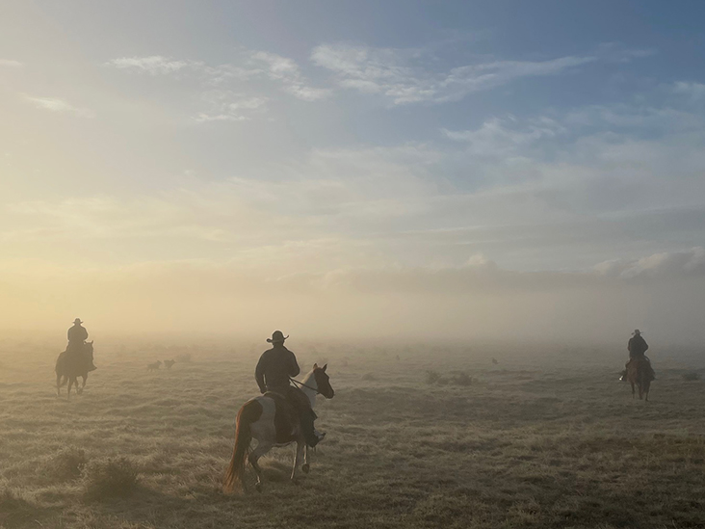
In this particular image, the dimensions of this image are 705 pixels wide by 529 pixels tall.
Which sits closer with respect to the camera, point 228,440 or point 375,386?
point 228,440

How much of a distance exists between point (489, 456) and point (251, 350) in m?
57.0

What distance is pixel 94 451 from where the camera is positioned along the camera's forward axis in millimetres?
13555

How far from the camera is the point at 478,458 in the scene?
14.2 meters

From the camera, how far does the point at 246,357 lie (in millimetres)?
55964

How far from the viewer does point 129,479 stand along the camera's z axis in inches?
404

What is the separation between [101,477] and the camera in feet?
32.4

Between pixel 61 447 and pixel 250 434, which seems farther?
pixel 61 447

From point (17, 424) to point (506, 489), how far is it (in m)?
14.6

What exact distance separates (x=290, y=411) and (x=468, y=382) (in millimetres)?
22865

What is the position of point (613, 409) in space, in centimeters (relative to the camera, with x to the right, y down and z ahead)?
(1034, 584, 2421)

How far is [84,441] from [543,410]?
17.4 m

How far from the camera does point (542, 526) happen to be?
8.89 m

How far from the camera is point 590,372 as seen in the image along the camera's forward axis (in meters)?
40.6

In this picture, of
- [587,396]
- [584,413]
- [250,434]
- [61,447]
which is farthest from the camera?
[587,396]

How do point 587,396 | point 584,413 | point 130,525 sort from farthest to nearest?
1. point 587,396
2. point 584,413
3. point 130,525

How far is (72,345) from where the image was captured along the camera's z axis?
78.8ft

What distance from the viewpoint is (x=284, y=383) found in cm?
1173

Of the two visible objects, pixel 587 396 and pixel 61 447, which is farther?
pixel 587 396

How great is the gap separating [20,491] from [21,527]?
1608 millimetres

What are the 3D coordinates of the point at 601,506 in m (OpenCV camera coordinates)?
(4.14, 4.09, 10.12)

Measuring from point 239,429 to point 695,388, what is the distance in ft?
94.5

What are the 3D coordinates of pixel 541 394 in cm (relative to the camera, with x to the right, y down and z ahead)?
(896, 631, 2874)
